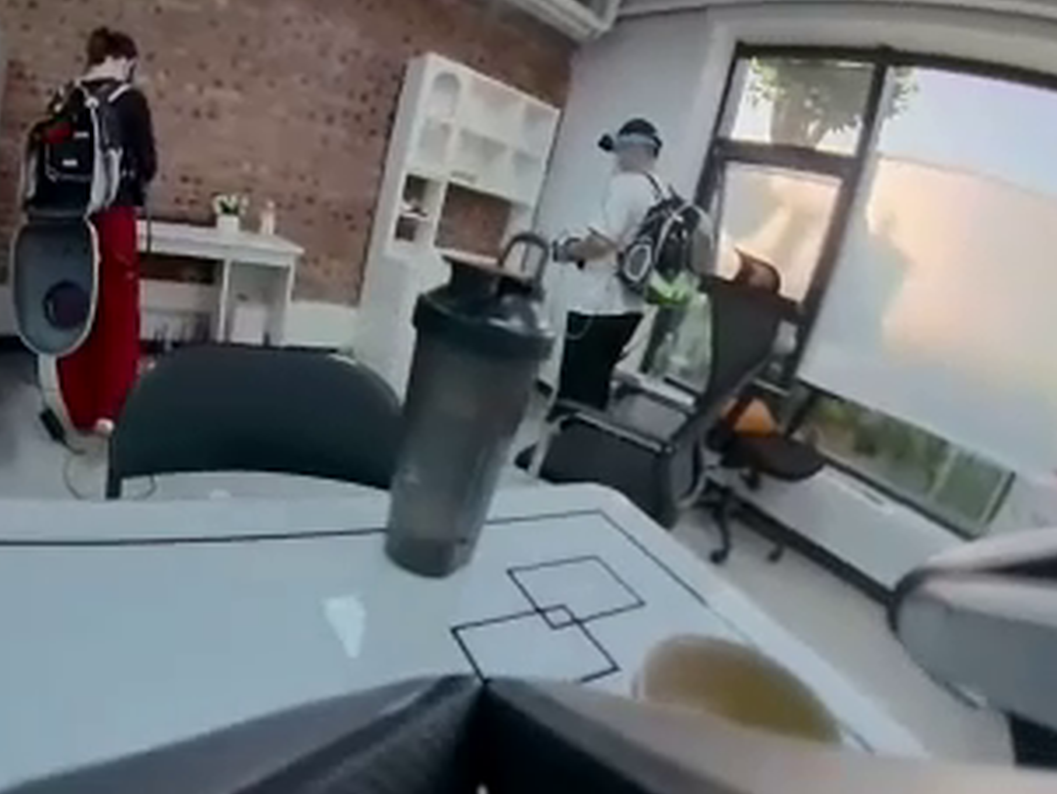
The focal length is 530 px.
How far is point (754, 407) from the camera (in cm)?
217.3
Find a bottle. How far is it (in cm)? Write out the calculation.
Location: (467, 424)
Edge pixels: (402, 395), (527, 412)
Span in the image = √((527 - 402)² + (412 - 395)²) = 126 px
Real span ≈ 8.1 cm
Distance from the camera = focal length × real span / span in the image = 530 × 8.1 / 126 = 34.1 cm
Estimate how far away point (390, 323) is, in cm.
289.3
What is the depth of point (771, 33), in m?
2.411
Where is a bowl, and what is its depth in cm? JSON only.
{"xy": [740, 687], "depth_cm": 27.9}
